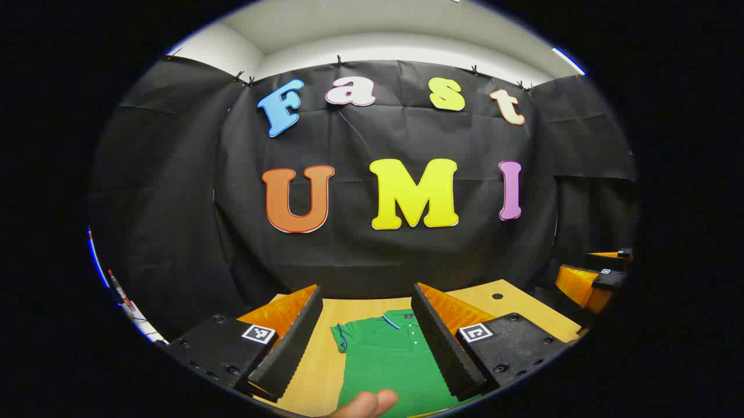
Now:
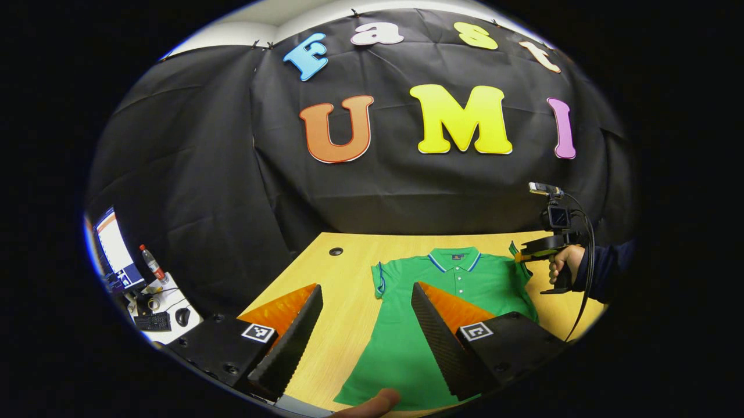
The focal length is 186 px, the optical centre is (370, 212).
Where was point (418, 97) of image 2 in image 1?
[376, 173]
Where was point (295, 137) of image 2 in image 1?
[255, 199]
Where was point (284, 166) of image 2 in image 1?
[242, 228]
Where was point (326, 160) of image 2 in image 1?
[284, 229]
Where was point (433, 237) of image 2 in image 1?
[385, 301]
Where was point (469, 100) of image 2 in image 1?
[423, 176]
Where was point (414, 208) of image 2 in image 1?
[365, 276]
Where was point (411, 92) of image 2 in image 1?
[371, 166]
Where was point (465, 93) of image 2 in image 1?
[421, 167]
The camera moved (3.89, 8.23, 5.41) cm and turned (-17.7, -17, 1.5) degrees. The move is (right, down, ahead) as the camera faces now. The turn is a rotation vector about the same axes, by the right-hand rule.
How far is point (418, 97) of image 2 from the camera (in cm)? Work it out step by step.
In image 1: (376, 173)
Lens distortion: too large to triangulate
Estimated depth ≈ 50.1 cm
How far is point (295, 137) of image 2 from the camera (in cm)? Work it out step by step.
In image 1: (255, 199)
Lens distortion: too large to triangulate
Estimated depth ≈ 66.0 cm
